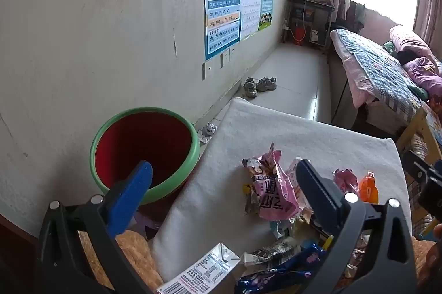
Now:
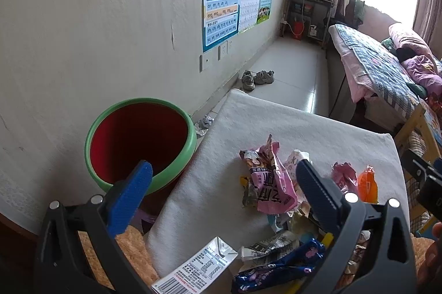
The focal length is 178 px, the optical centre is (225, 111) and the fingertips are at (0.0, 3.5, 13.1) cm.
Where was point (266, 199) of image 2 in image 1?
[268, 206]
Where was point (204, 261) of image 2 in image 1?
[208, 266]
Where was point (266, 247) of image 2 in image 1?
[268, 253]
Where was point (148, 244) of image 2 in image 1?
[152, 250]
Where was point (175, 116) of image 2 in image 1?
[178, 125]
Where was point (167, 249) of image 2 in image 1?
[171, 255]
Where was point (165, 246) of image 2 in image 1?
[170, 252]
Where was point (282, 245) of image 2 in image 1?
[283, 250]
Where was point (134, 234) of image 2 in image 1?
[139, 240]
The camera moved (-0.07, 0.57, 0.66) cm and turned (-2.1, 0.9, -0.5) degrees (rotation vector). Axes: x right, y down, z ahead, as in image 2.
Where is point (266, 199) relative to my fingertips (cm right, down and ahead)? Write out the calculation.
Same point in image 1: (268, 206)
Lens distortion: too large to triangulate
Depth by eye ~ 22.0 cm
Right of the camera ~ 5.7 cm
Down from the camera ~ 12.1 cm
Offset = (right, down, depth) - fingertips = (5.7, 12.1, 22.0) - (0.0, 3.5, 13.1) = (5.7, 8.6, 8.9) cm
Would closing now pinch that exact spot? no
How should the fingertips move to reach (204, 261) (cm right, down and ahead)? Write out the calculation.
Same point in image 1: (208, 266)
Lens distortion: too large to triangulate
Depth by eye ~ 14.8 cm
Right of the camera ~ -2.3 cm
Down from the camera ~ 17.3 cm
Offset = (right, down, depth) - fingertips = (-2.3, 17.3, 14.8) - (0.0, 3.5, 13.1) = (-2.3, 13.8, 1.7) cm
Would closing now pinch that exact spot? no
